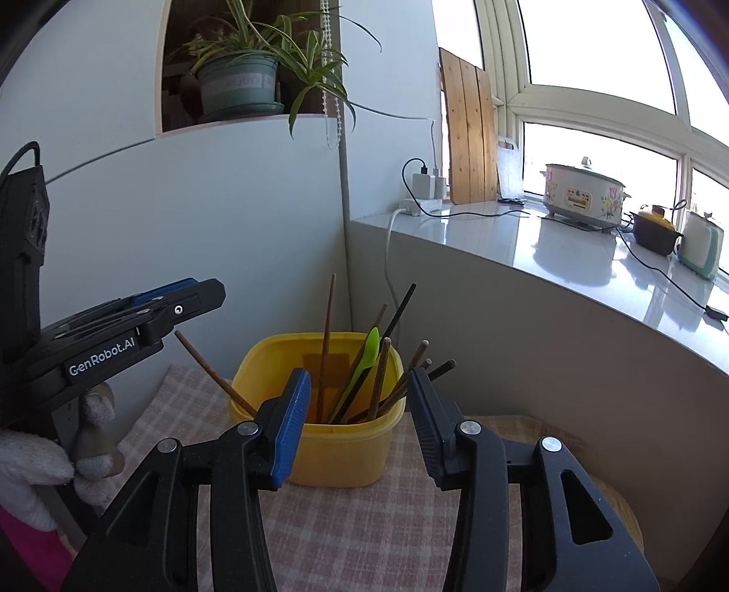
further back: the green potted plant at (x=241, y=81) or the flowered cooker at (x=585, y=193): The flowered cooker
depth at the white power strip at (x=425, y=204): 516 millimetres
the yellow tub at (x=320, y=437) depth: 166 millimetres
